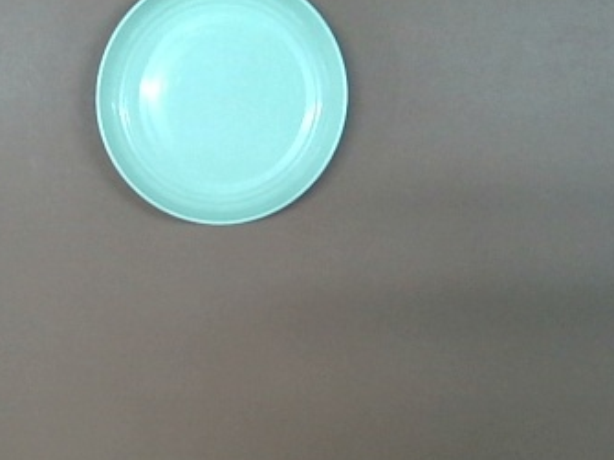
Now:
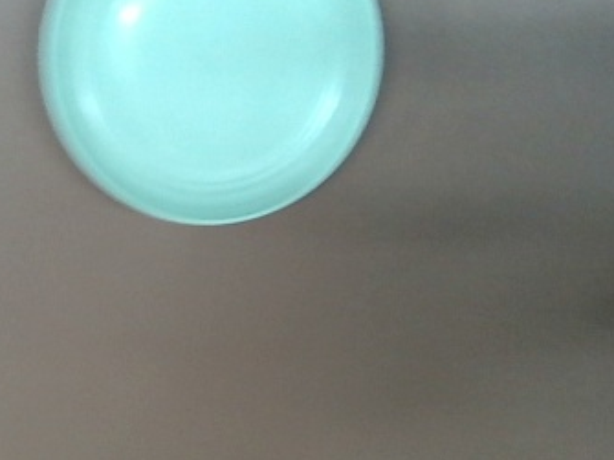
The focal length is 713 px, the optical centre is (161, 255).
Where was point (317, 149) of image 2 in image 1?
[307, 166]
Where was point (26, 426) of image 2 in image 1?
[74, 410]
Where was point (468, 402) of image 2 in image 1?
[449, 385]
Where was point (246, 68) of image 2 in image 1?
[249, 105]
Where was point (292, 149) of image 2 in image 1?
[287, 167]
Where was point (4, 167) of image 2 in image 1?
[62, 187]
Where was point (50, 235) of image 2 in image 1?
[97, 242]
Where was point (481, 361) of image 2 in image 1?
[456, 347]
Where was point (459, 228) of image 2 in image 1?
[427, 231]
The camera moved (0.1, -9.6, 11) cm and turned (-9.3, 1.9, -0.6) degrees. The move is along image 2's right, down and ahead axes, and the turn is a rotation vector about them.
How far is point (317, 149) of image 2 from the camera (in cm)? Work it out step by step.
Match in image 1: (307, 166)
Lens distortion: small
Without the rotation = (307, 166) rotated by (9.3, -1.9, 0.6) degrees = (289, 47)
Disparity in y = 47 − 149 = -102 px
Pixels from centre = 47 − 255 = -208 px
Depth = (focal length × move down − pixels from centre × move ahead) ÷ disparity = (713 × (-9.6) − (-208) × 11) ÷ (-102) = (-6844.8 − (-2288)) ÷ (-102) = -4556.8 ÷ (-102) = 44.7 cm
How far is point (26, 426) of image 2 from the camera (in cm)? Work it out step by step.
Match in image 1: (74, 410)
Lens distortion: small
Without the rotation = (74, 410) rotated by (9.3, -1.9, 0.6) degrees = (51, 291)
Disparity in y = 291 − 426 = -135 px
Pixels from centre = 291 − 255 = 36 px
Depth = (focal length × move down − pixels from centre × move ahead) ÷ disparity = (713 × (-9.6) − 36 × 11) ÷ (-135) = (-6844.8 − 396) ÷ (-135) = -7240.8 ÷ (-135) = 53.6 cm
